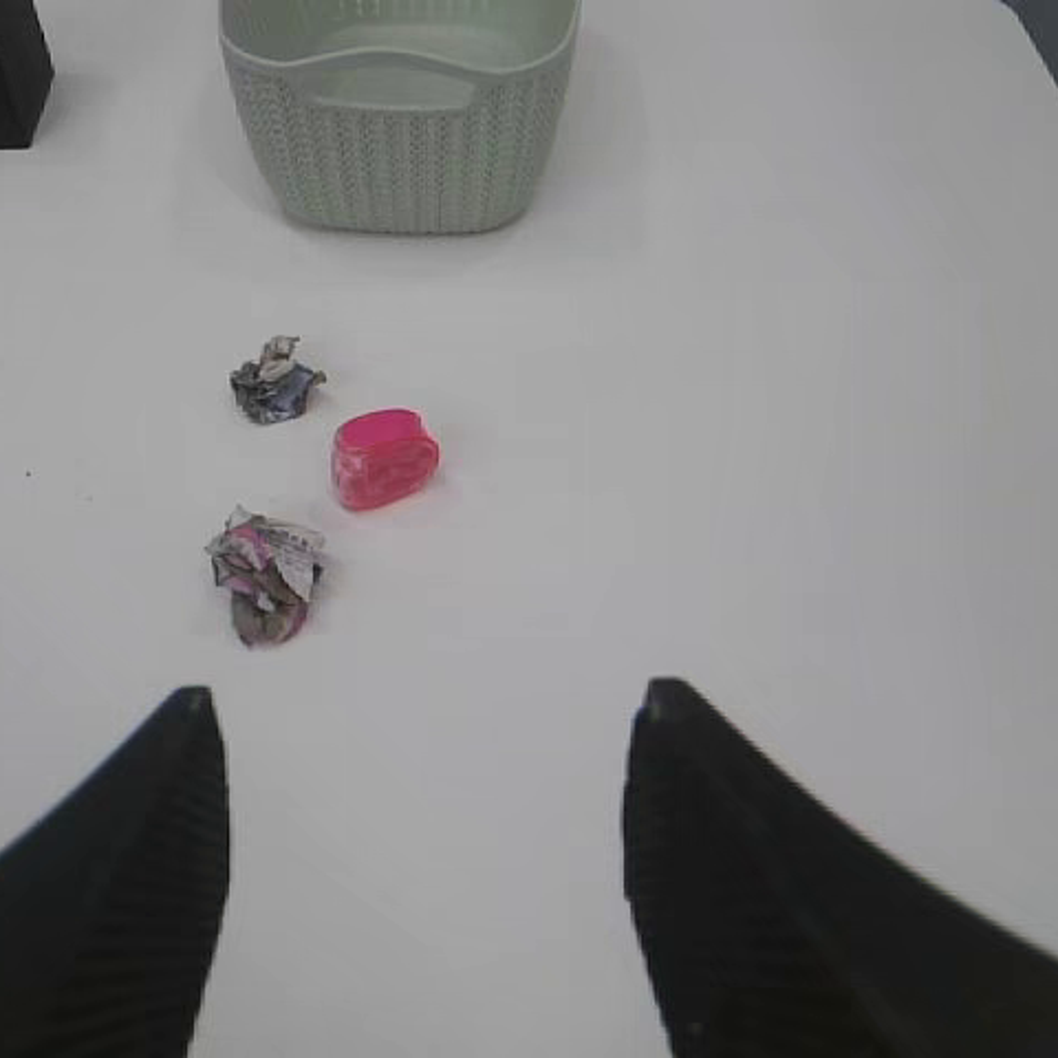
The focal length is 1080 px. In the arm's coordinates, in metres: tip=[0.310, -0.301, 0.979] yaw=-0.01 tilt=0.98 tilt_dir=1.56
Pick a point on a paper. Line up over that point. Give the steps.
Paper: pixel (265, 578)
Going straight down, the gripper lands at: (412, 985)
Gap right in the image ≈ -0.049 m
Gap up in the image ≈ 0.125 m
Image right, in the arm's axes = (cos(yaw), sin(yaw)) = (cos(-0.01), sin(-0.01)) = (1.000, -0.010)
Image up, in the arm's axes = (-sin(yaw), cos(yaw)) = (0.010, 1.000)
Move = gap right × image right + gap up × image up = -0.049 × (1.000, -0.010) + 0.125 × (0.010, 1.000) = (-0.048, 0.125) m
New position = tip + move = (0.310, -0.301) + (-0.048, 0.125) = (0.262, -0.176) m
Distance to move = √((-0.048)² + 0.125²) = 0.134 m
Lined up already (within 0.02 m)? 0.134 ≥ 0.02, so no
